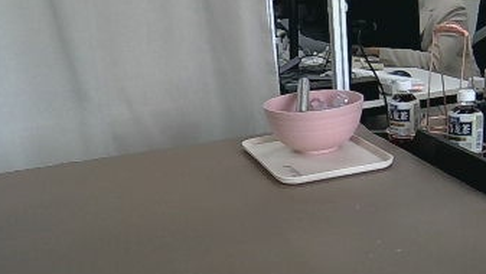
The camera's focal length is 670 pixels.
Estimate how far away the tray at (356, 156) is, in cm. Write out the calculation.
Real size ≈ 26.0 cm
Opposite edges: (257, 160), (392, 160)
Size in pixels = 392 − 257 = 135 px
Depth = focal length × real size ÷ size in pixels = 670 × 26.0 ÷ 135 = 129.0 cm
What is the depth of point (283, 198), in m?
1.081
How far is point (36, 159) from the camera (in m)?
1.941
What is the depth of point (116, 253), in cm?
93.4
